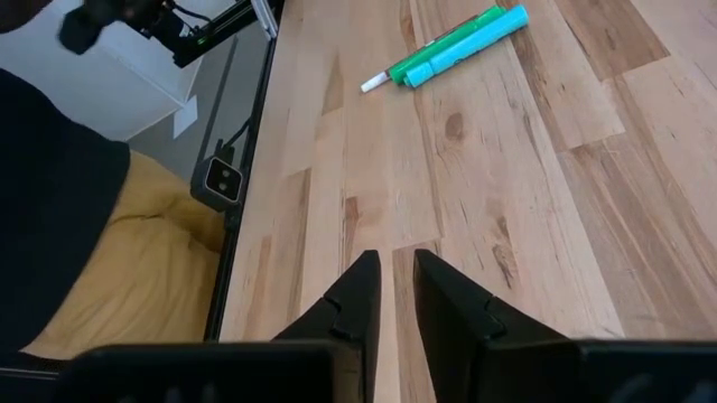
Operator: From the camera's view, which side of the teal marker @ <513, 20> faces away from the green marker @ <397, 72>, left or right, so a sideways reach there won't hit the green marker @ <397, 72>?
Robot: right
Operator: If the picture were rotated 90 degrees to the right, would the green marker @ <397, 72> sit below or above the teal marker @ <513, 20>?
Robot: above
